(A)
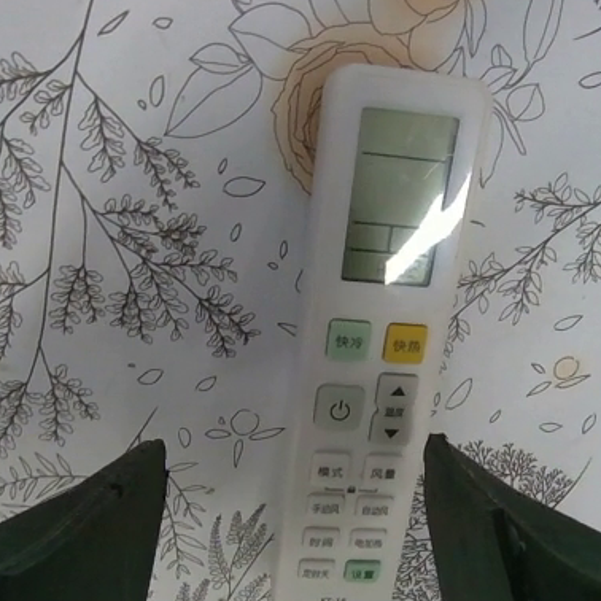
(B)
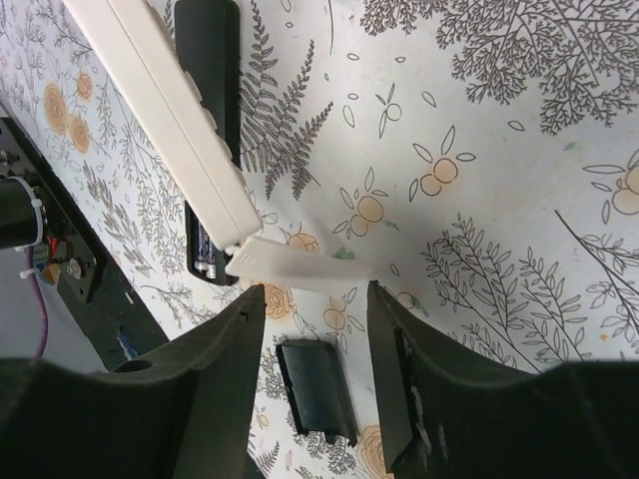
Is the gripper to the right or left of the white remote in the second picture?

Right.

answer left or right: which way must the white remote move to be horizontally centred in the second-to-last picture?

Left.

